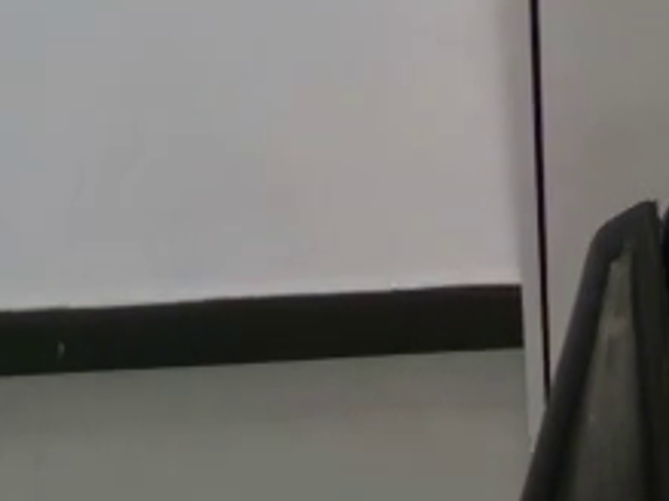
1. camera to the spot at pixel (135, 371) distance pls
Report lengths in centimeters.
Depth: 77.2 centimeters.
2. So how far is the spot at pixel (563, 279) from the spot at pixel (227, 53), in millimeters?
Around 293 millimeters.
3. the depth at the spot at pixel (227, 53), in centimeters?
Roughly 62.5 centimeters.
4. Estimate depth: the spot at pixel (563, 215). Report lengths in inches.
The camera is 15.4 inches from the spot at pixel (563, 215).
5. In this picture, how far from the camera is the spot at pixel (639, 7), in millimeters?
The spot at pixel (639, 7) sits about 337 millimeters away.
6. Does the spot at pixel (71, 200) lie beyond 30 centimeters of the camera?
yep
